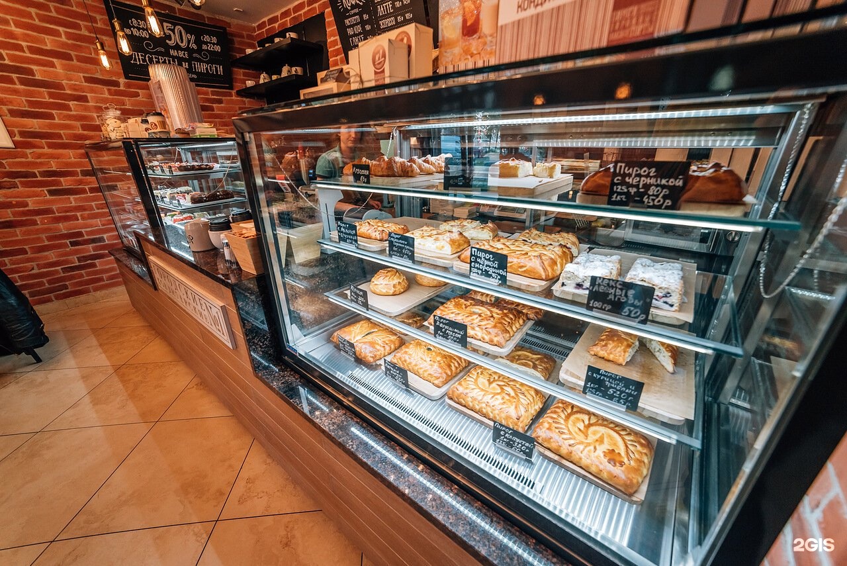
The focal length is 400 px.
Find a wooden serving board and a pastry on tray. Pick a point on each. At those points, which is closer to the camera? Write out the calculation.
Wooden serving board: at (687, 206), depth ≈ 58.3 cm
Pastry on tray: at (596, 445), depth ≈ 74.8 cm
Depths: 58.3 < 74.8
Closer to the camera: wooden serving board
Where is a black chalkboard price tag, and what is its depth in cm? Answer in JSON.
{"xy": [648, 184], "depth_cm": 59.3}
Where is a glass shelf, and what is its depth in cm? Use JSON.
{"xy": [575, 308], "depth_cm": 72.0}
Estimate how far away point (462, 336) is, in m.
0.904
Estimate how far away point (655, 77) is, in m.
0.475
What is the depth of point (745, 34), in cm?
42.6
